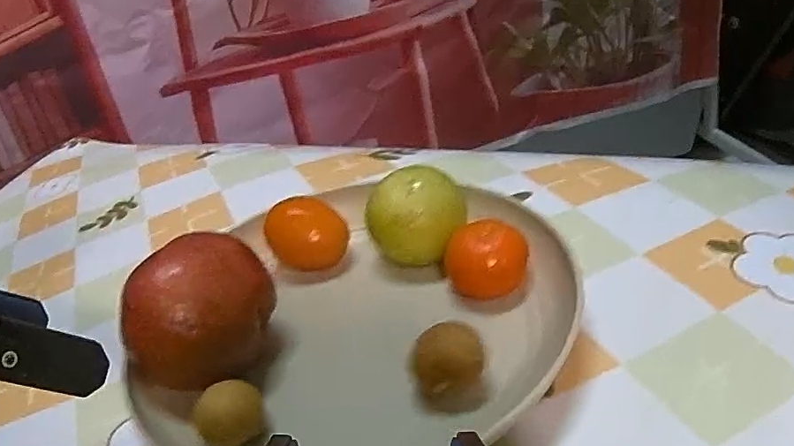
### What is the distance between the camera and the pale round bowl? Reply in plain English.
The distance from the camera to the pale round bowl is 0.275m.

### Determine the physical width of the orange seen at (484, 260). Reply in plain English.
The width across the orange seen at (484, 260) works out to 0.037m.

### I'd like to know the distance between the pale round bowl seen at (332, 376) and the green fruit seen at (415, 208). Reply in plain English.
The green fruit seen at (415, 208) lies at a distance from the pale round bowl seen at (332, 376) of about 0.085m.

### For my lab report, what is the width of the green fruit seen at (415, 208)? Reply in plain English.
The width of the green fruit seen at (415, 208) is 0.043m.

